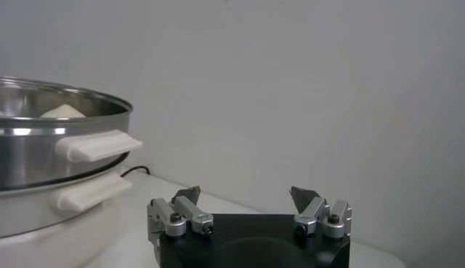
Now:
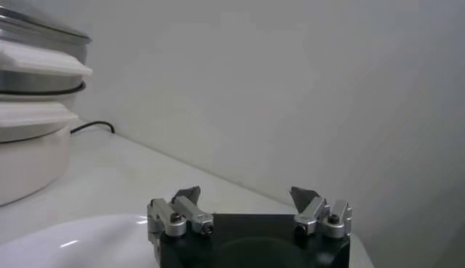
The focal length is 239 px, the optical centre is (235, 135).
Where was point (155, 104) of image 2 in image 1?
[186, 145]
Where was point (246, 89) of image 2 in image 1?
[272, 124]
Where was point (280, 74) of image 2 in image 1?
[305, 108]
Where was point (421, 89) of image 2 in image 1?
[451, 111]
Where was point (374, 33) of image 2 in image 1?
[394, 61]
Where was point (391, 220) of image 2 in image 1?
[437, 243]
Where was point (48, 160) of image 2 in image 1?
[106, 222]
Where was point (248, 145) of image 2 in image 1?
[279, 177]
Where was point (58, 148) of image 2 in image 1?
[113, 209]
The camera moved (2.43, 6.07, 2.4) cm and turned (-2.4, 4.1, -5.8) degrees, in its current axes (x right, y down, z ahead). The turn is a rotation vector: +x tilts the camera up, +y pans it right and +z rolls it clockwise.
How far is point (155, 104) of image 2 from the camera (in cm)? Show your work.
In image 1: (186, 145)
Lens distortion: small
Corrected for the turn = (186, 145) rotated by (2.4, -4.1, 5.8) degrees = (168, 129)
Parallax in y = 129 − 104 = 25 px
Pixels from centre = 129 − 135 = -6 px
Depth = (focal length × move down − pixels from centre × move ahead) ÷ parallax = (239 × 6.07 − (-6) × 2.4) ÷ 25 = (1450.73 − (-14.4)) ÷ 25 = 1465.13 ÷ 25 = 58.6 cm
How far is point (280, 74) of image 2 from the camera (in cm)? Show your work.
In image 1: (305, 108)
Lens distortion: small
Corrected for the turn = (305, 108) rotated by (2.4, -4.1, 5.8) degrees = (290, 105)
Parallax in y = 105 − 74 = 31 px
Pixels from centre = 105 − 135 = -30 px
Depth = (focal length × move down − pixels from centre × move ahead) ÷ parallax = (239 × 6.07 − (-30) × 2.4) ÷ 31 = (1450.73 − (-72)) ÷ 31 = 1522.73 ÷ 31 = 49.1 cm
